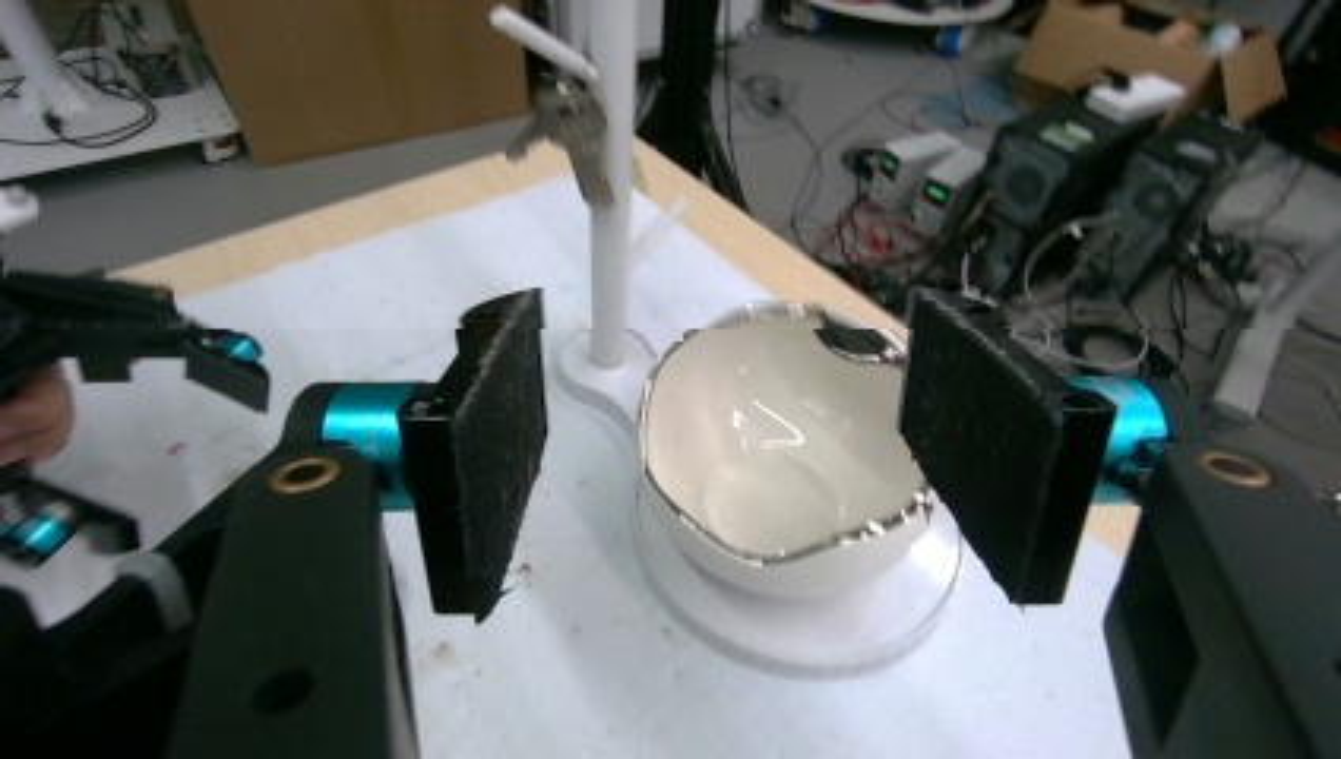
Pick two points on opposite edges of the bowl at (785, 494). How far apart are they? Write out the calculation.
True span: about 12.6 cm
Edge pixels: (784, 305), (784, 596)
Span in pixels = 596 - 305 = 291 px
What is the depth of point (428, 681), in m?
0.29
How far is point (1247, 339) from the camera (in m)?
1.33
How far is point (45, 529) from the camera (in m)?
0.24
